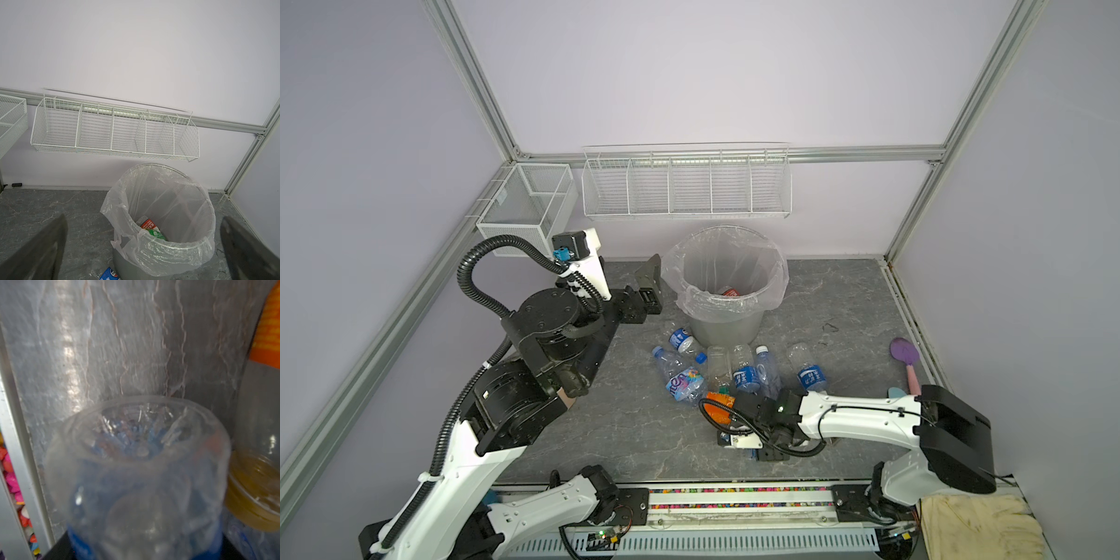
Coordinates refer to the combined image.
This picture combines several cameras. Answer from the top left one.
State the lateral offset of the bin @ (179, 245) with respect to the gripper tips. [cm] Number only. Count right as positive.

8.3

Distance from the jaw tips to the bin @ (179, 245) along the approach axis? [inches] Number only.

5.1

